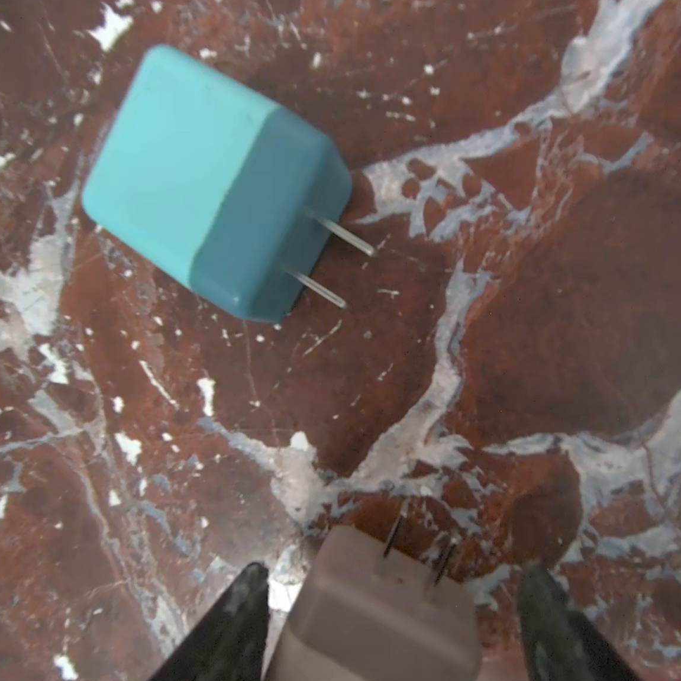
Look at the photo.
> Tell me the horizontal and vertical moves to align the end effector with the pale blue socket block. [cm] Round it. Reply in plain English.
Shift it 4 centimetres to the left and 8 centimetres up.
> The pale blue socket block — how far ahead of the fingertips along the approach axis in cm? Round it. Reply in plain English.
I'd say 3 centimetres.
